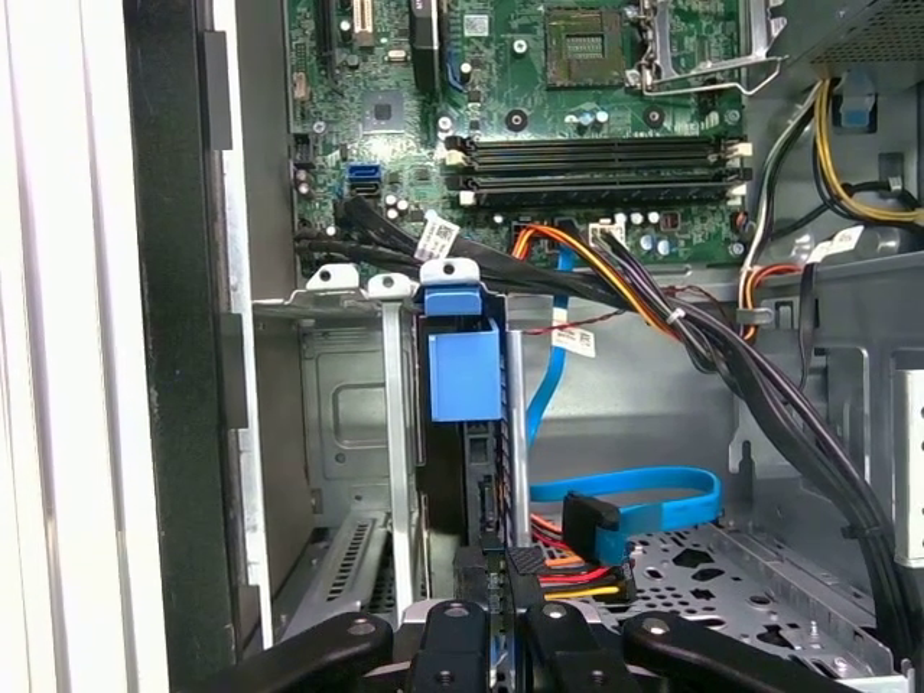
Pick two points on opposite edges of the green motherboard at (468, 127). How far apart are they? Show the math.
Actual span: about 24.3 cm
Edges: (292, 124), (742, 134)
Apparent span = sqrt((742 - 292)^2 + (134 - 124)^2) = 450 px
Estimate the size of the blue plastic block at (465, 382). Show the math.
Actual span: about 2.6 cm
Edges: (464, 332), (466, 420)
Apparent span = sqrt((466 - 464)^2 + (420 - 332)^2) = 88 px
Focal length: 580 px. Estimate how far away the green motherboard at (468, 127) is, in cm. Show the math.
Depth = focal length * actual span / apparent span = 580 * 24.3 / 450 = 31.3 cm
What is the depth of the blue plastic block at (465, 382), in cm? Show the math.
Depth = focal length * actual span / apparent span = 580 * 2.6 / 88 = 17.1 cm
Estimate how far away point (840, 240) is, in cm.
24.2
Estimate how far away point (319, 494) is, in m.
0.322
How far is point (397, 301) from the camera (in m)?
0.170
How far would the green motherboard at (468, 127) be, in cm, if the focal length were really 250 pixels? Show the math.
Depth = focal length * actual span / apparent span = 250 * 24.3 / 450 = 13.5 cm
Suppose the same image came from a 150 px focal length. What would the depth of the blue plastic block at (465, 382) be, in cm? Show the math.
Depth = focal length * actual span / apparent span = 150 * 2.6 / 88 = 4.4 cm
